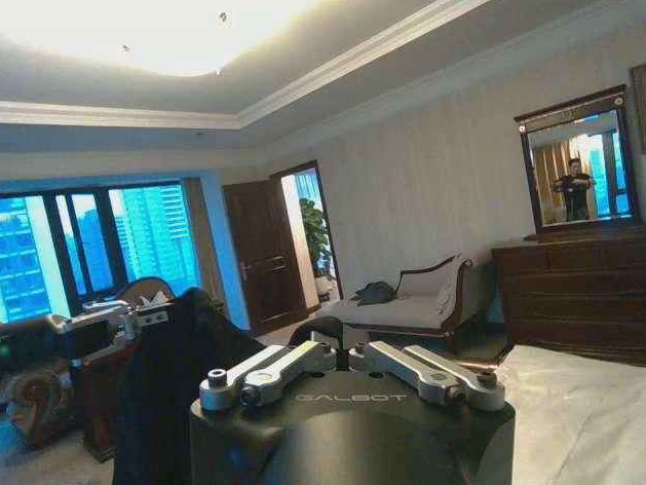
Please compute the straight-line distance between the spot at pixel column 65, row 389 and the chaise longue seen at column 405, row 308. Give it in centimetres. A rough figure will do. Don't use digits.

two hundred ninety-eight centimetres

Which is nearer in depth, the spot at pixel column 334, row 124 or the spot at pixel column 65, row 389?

the spot at pixel column 65, row 389

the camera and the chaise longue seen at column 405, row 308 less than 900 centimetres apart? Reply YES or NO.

YES

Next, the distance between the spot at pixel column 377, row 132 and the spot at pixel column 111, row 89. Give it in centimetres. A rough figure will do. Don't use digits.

two hundred fifty-four centimetres

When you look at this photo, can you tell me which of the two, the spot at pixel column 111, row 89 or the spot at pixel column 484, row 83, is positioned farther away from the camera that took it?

the spot at pixel column 484, row 83

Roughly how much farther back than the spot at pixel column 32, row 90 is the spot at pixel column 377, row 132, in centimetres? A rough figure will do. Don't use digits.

one hundred sixty-three centimetres

